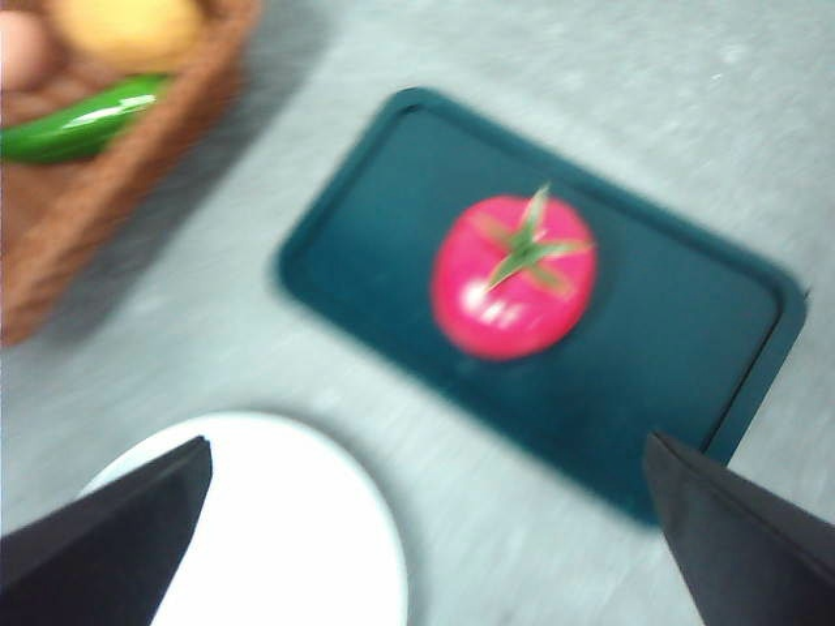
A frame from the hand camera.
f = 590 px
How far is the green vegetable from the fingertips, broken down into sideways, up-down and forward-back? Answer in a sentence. Relative to the gripper's fingertips, the green vegetable is positioned 20.2 centimeters left, 5.2 centimeters up and 25.5 centimeters forward.
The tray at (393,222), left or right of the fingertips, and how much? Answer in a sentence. I need to move sideways to line up with the tray, and the move is 2.1 centimeters left.
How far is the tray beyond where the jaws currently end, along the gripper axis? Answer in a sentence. In the gripper's forward direction, the gap from the tips to the tray measures 24.2 centimeters.
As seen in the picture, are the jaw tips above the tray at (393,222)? No.
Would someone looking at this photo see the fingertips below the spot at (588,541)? No.
